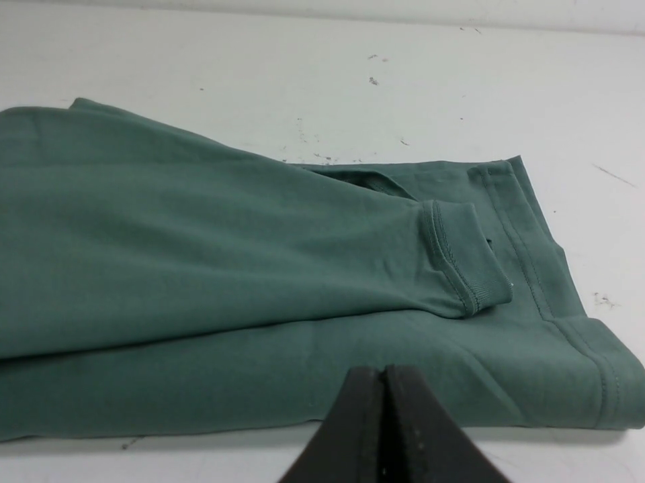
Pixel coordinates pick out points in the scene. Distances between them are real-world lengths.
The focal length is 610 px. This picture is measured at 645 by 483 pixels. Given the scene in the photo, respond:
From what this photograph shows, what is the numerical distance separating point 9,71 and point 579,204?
552 millimetres

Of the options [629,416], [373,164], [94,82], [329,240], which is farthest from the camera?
[94,82]

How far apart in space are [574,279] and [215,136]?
0.30 metres

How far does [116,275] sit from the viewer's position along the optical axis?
0.29 metres

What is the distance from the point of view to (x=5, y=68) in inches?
25.16

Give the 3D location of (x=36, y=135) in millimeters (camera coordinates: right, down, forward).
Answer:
(-166, -62, 371)

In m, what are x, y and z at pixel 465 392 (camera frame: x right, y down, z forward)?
(0.063, 0.066, 0.262)

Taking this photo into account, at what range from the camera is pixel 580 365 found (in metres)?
0.26

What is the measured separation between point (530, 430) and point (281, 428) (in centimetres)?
11.3

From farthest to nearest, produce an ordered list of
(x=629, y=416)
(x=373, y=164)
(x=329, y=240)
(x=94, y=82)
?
(x=94, y=82), (x=373, y=164), (x=329, y=240), (x=629, y=416)

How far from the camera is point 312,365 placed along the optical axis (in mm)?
267

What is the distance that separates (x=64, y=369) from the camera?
268mm

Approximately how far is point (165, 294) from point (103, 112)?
16.7 centimetres

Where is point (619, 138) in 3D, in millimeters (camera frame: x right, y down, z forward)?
(251, -87, 504)

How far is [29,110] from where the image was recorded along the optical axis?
0.39 metres

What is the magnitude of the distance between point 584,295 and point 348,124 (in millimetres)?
262

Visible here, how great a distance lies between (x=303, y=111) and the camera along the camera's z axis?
0.55 metres

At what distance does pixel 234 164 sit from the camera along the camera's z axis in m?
0.37

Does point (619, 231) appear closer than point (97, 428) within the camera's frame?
No

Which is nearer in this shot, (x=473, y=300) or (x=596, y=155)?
(x=473, y=300)

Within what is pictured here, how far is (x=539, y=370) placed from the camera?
26.1 cm

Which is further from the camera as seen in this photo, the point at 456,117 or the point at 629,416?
the point at 456,117

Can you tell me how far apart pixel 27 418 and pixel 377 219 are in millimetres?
202
